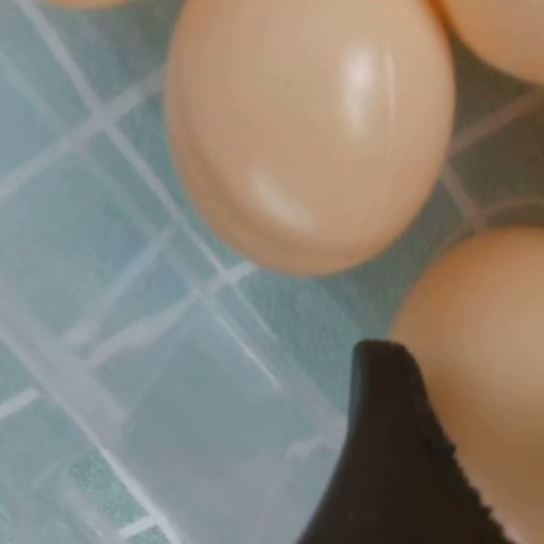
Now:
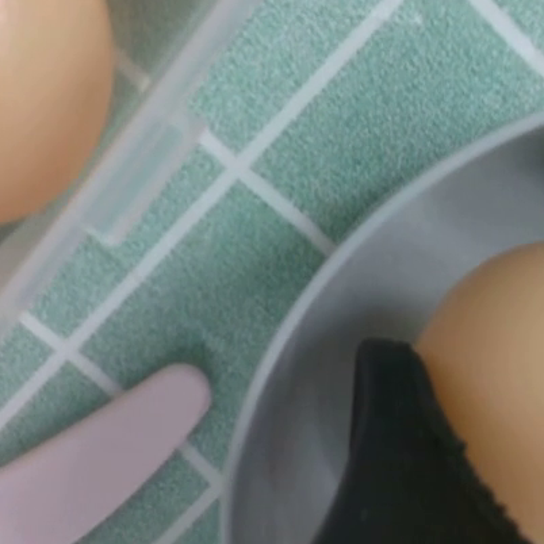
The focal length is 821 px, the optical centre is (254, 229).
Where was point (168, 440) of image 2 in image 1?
out of view
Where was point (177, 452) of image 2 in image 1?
out of view
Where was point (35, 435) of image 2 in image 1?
out of view
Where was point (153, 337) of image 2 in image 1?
out of view
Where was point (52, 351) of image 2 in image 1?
out of view
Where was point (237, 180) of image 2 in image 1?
out of view
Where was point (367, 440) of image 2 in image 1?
on the gripper
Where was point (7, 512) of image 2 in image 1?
out of view
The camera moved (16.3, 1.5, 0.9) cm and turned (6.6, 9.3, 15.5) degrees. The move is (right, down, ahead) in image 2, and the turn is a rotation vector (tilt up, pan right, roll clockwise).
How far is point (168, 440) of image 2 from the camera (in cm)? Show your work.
Same point in image 1: out of view, so can't triangulate
Depth ~ 16.5 cm
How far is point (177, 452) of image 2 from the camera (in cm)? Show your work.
Same point in image 1: out of view, so can't triangulate
Depth ~ 17.0 cm
